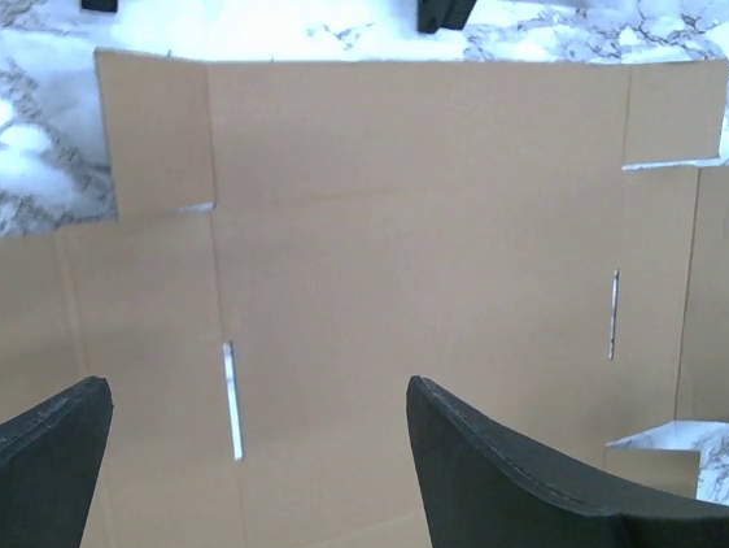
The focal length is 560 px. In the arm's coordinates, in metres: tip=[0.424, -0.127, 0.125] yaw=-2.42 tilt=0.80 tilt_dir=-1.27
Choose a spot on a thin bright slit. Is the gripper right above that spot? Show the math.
Thin bright slit: at (227, 347)
Spot straight below the gripper: (169, 325)
Gap right in the picture: about 0.027 m
Gap up in the picture: about -0.012 m
Picture right, in the arm's axes = (cos(yaw), sin(yaw)) = (cos(-2.42), sin(-2.42)) = (-0.751, -0.661)
Picture up, in the arm's axes = (-sin(yaw), cos(yaw)) = (0.661, -0.751)
Move = gap right * picture right + gap up * picture up = 0.027 * (-0.751, -0.661) + (-0.012) * (0.661, -0.751) = (-0.028, -0.009) m
Goal = tip + move = (0.424, -0.127) + (-0.028, -0.009) = (0.396, -0.136) m
Distance to move = sqrt((-0.028)^2 + (-0.009)^2) = 0.029 m
Lined up (within 0.02 m)? 0.029 >= 0.02, so no
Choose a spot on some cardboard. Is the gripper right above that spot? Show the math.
Cardboard: at (422, 233)
Spot straight below the gripper: (169, 325)
Gap right in the picture: about 0.131 m
Gap up in the picture: about 0.040 m
Picture right, in the arm's axes = (cos(yaw), sin(yaw)) = (cos(-2.42), sin(-2.42)) = (-0.751, -0.661)
Picture up, in the arm's axes = (-sin(yaw), cos(yaw)) = (0.661, -0.751)
Move = gap right * picture right + gap up * picture up = 0.131 * (-0.751, -0.661) + 0.040 * (0.661, -0.751) = (-0.072, -0.117) m
Goal = tip + move = (0.424, -0.127) + (-0.072, -0.117) = (0.352, -0.244) m
Distance to move = sqrt((-0.072)^2 + (-0.117)^2) = 0.137 m
Lined up (within 0.02 m)? 0.137 >= 0.02, so no
